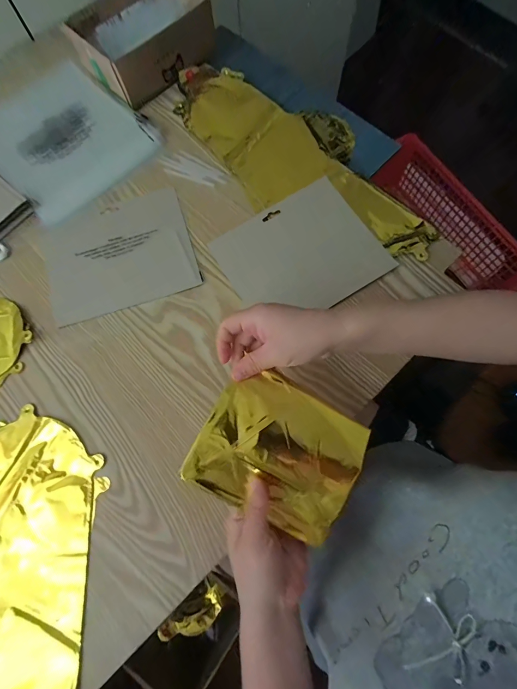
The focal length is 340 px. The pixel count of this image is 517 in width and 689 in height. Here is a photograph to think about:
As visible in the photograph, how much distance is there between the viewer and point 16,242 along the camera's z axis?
462 millimetres

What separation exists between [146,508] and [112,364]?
0.170 metres

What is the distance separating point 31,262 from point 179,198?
0.217 meters

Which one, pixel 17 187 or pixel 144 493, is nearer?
pixel 144 493

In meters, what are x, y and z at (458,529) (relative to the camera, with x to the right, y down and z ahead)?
(0.141, 0.131, 0.237)

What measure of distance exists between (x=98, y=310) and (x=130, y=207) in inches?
6.23

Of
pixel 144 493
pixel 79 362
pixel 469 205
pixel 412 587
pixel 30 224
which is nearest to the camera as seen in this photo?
pixel 412 587

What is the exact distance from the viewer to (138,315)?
1.407 ft

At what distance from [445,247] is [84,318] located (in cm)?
47.6

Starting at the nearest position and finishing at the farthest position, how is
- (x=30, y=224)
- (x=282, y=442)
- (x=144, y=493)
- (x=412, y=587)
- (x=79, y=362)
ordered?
(x=412, y=587) → (x=282, y=442) → (x=144, y=493) → (x=79, y=362) → (x=30, y=224)

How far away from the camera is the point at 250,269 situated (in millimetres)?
438

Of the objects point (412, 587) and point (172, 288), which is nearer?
point (412, 587)

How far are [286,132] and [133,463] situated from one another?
49.7 cm

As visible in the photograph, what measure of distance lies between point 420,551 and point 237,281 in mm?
335

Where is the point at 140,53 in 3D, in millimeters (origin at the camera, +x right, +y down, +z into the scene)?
(-169, -418, 482)

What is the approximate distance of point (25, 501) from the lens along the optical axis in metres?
0.368

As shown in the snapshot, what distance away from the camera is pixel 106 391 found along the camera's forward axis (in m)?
0.403

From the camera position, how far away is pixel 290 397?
0.318m

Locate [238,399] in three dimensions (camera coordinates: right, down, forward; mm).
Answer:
(-19, 52, 314)

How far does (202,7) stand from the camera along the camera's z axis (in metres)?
0.496

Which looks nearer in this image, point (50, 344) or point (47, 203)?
point (50, 344)

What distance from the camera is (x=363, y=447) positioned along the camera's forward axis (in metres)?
0.316

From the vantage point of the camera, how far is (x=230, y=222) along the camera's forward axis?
1.524 ft
